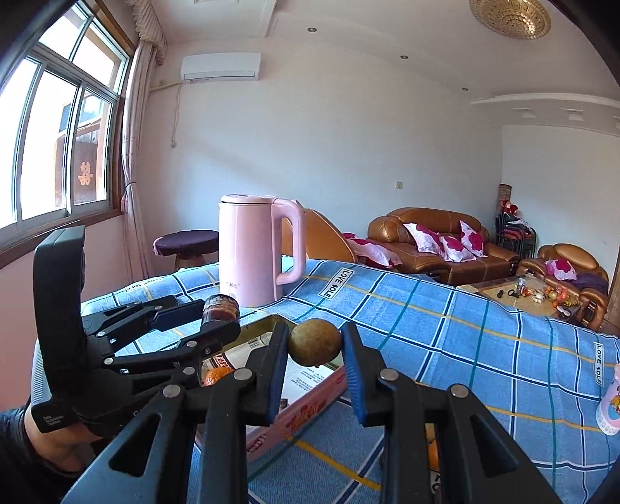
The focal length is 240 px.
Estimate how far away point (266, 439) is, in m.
0.17
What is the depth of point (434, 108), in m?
2.45
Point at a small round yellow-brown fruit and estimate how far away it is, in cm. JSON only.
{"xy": [315, 342], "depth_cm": 10.6}
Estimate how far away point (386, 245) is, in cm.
219.8
